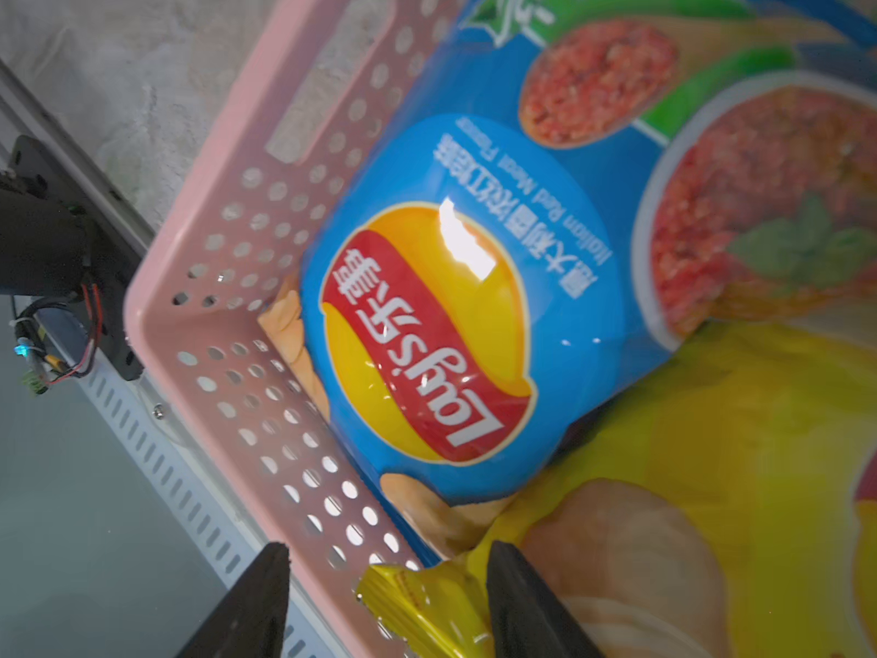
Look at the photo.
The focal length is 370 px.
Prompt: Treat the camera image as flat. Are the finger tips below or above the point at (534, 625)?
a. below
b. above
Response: b. above

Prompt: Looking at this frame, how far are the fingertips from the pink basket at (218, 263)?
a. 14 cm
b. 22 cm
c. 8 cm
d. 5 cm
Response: a. 14 cm

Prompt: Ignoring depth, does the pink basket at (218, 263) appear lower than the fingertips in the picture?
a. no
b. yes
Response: a. no

